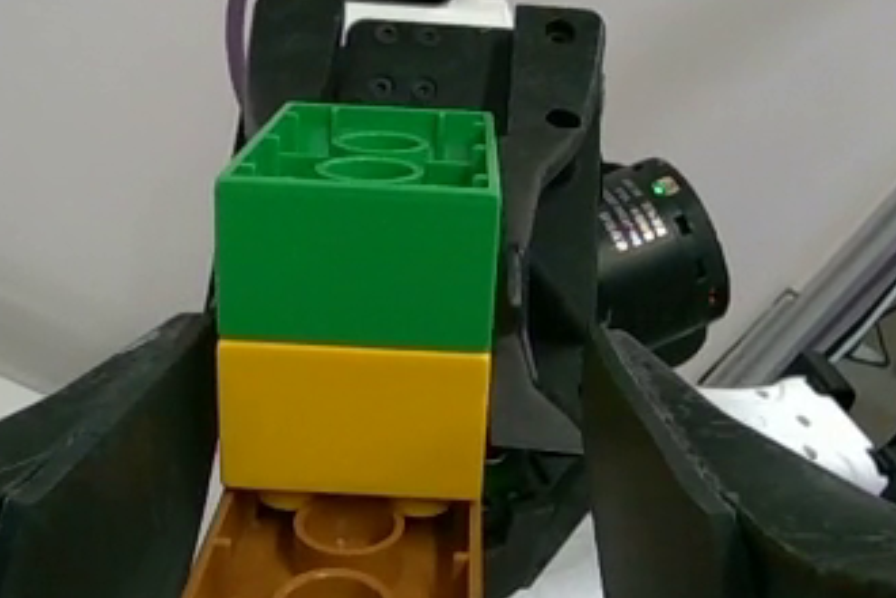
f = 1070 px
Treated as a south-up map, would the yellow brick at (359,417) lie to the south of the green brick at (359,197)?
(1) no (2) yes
1
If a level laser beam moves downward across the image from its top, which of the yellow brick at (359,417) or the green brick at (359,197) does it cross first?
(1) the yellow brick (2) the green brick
2
